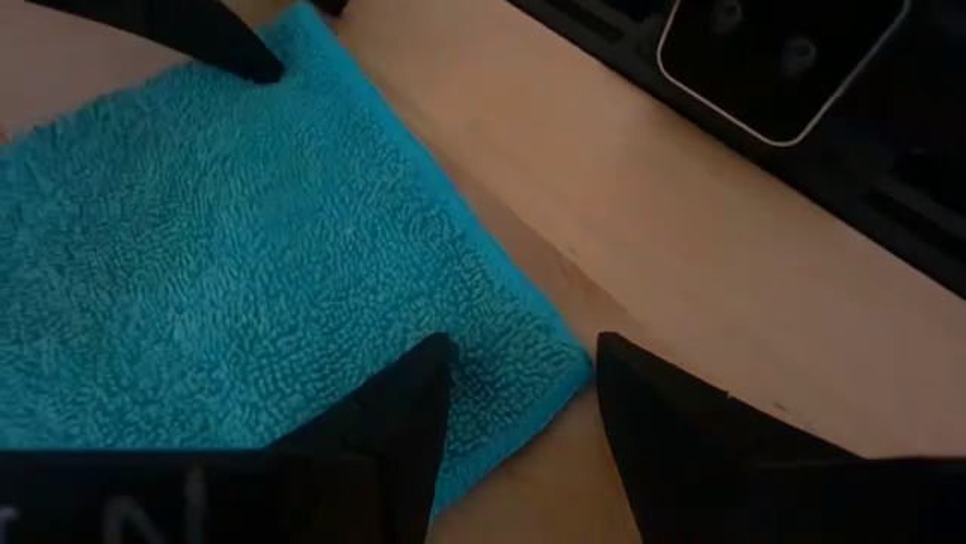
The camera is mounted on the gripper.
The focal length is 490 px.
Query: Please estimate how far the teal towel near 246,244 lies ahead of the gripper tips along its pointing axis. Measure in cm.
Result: Approximately 2.0 centimetres.
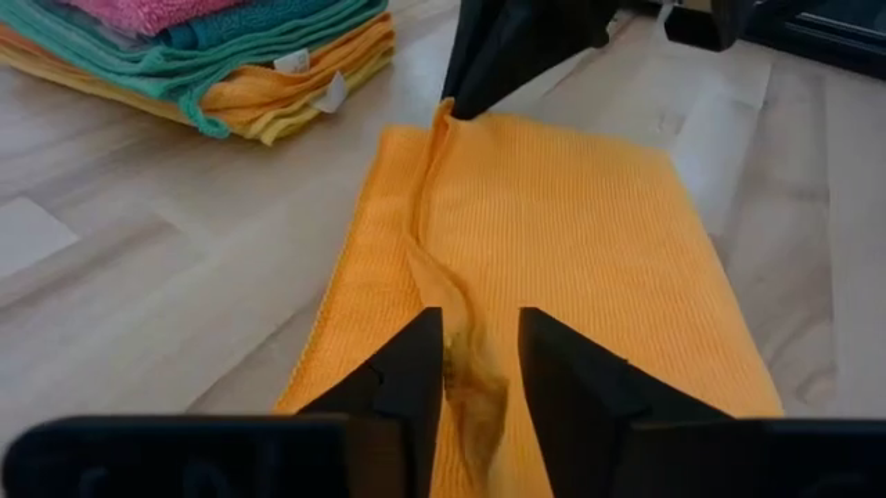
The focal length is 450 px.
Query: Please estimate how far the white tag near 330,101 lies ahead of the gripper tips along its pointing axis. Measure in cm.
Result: Approximately 16.9 centimetres.
